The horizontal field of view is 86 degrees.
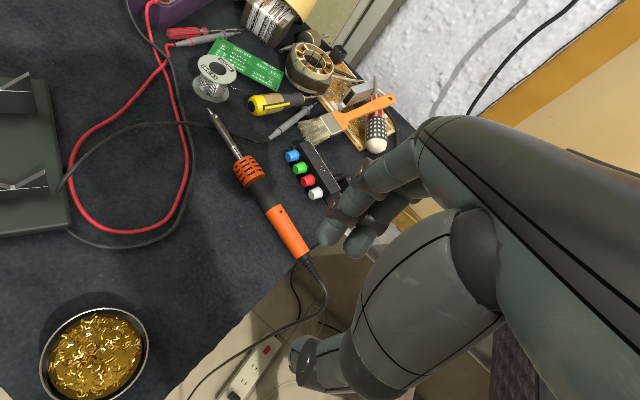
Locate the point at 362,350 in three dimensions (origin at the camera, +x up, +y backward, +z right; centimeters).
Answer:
(-4.6, -10.5, 1.3)

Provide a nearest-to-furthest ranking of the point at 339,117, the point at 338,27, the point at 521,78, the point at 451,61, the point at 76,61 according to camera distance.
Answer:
the point at 76,61
the point at 339,117
the point at 521,78
the point at 451,61
the point at 338,27

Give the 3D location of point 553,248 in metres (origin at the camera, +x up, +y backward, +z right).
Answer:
(-0.009, -0.064, 0.043)

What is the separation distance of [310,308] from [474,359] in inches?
19.55

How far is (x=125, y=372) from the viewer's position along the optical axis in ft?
0.728

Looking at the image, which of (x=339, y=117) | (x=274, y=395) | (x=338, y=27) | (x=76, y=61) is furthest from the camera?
(x=274, y=395)

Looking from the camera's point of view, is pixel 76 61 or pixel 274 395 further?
pixel 274 395

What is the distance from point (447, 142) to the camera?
11.2 cm

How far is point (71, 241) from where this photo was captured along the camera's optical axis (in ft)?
0.874

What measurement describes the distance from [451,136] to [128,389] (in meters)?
0.269

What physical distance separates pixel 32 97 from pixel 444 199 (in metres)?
0.330

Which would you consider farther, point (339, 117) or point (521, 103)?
point (521, 103)

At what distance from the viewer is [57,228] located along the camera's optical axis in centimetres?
25.9

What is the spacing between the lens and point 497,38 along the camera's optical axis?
19.61 inches

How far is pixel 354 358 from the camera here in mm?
109

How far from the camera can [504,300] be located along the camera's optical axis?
0.072m

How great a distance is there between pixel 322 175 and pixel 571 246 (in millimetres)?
348

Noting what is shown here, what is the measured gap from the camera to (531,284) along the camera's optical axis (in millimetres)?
65

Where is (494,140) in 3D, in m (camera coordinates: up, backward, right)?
(0.017, -0.097, 0.050)

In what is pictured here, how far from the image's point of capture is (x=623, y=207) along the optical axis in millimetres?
61

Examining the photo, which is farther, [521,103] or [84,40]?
[521,103]

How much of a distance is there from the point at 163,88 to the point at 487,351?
955mm

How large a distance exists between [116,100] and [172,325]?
0.228 m
